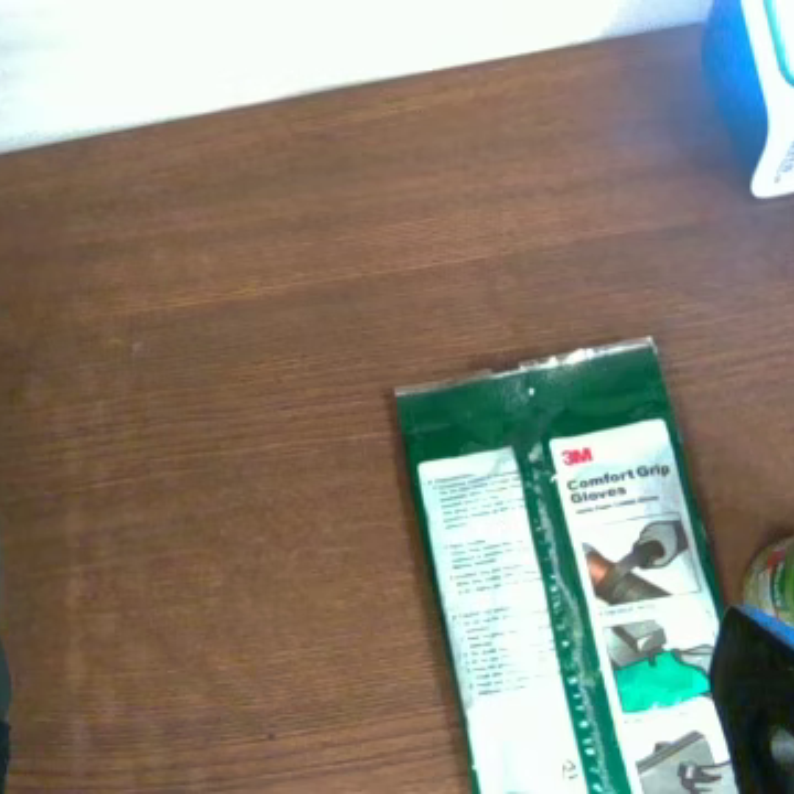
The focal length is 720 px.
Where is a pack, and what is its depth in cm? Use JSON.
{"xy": [561, 576], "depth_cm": 35.1}
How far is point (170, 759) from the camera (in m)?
0.36
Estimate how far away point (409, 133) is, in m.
0.47
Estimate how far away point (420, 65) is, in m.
0.48
